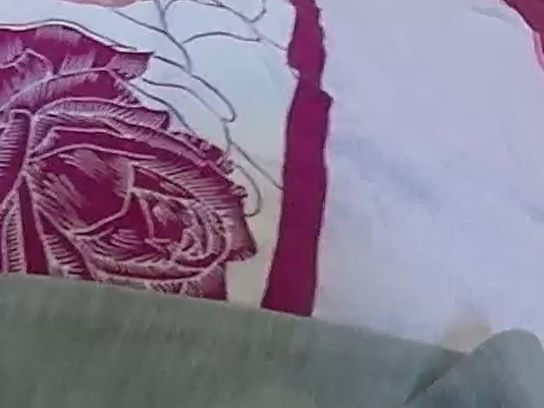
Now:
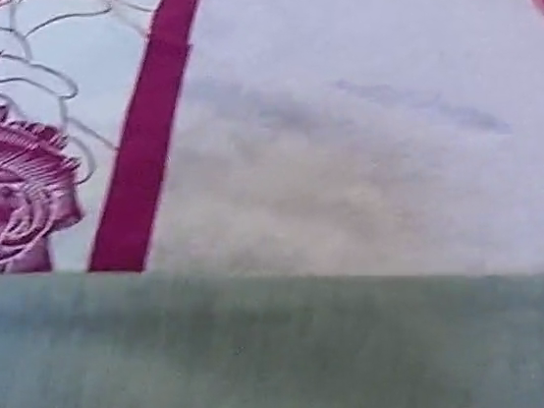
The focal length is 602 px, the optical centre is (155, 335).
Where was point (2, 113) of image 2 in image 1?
[162, 119]
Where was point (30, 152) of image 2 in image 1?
[199, 170]
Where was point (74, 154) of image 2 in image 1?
[241, 182]
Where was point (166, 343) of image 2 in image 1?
[340, 393]
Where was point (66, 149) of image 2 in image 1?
[233, 175]
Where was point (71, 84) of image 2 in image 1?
[230, 106]
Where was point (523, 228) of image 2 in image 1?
out of view
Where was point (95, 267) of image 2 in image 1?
[271, 306]
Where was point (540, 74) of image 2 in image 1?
out of view
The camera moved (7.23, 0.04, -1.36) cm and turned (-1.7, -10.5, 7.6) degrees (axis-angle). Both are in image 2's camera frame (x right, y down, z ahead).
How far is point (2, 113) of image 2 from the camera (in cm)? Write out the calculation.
In image 1: (162, 119)
Lens distortion: too large to triangulate
Depth ≈ 17.8 cm
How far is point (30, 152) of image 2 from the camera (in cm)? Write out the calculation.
In image 1: (199, 170)
Lens distortion: too large to triangulate
Depth ≈ 17.3 cm
